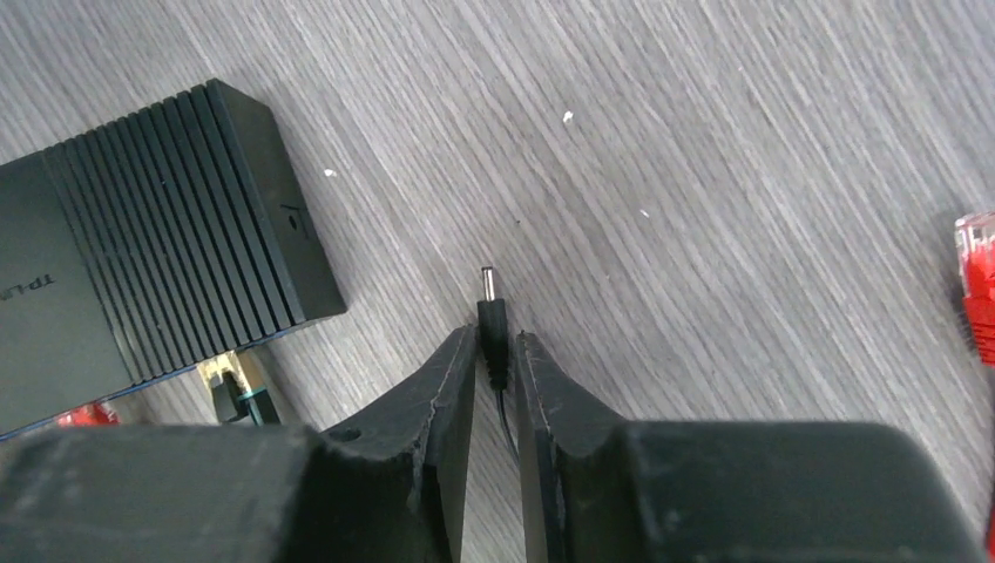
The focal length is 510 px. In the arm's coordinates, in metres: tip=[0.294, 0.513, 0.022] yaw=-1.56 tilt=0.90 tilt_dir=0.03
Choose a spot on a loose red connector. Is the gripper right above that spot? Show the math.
Loose red connector: at (972, 276)
Where the gripper would land: (489, 340)
Error right in the picture ≈ 0.133 m
Error up in the picture ≈ 0.020 m
Picture right, in the arm's axes = (cos(yaw), sin(yaw)) = (cos(-1.56), sin(-1.56)) = (0.011, -1.000)
Picture up, in the arm's axes = (-sin(yaw), cos(yaw)) = (1.000, 0.011)
Move = error right × picture right + error up × picture up = 0.133 × (0.011, -1.000) + 0.020 × (1.000, 0.011) = (0.021, -0.133) m
Target = tip + move = (0.294, 0.513) + (0.021, -0.133) = (0.315, 0.380) m
Length of the move = √(0.021² + (-0.133)²) = 0.135 m
Lined up (within 0.02 m)? 0.135 ≥ 0.02, so no
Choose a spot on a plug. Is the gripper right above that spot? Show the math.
Plug: at (489, 307)
Where the gripper would land: (489, 340)
Error right in the picture ≈ 0.000 m
Error up in the picture ≈ 0.009 m
Picture right, in the arm's axes = (cos(yaw), sin(yaw)) = (cos(-1.56), sin(-1.56)) = (0.011, -1.000)
Picture up, in the arm's axes = (-sin(yaw), cos(yaw)) = (1.000, 0.011)
Move = error right × picture right + error up × picture up = 0.000 × (0.011, -1.000) + 0.009 × (1.000, 0.011) = (0.009, 0.000) m
Target = tip + move = (0.294, 0.513) + (0.009, 0.000) = (0.303, 0.513) m
Length of the move = √(0.009² + 0.000²) = 0.009 m
Lined up (within 0.02 m)? 0.009 < 0.02, so yes
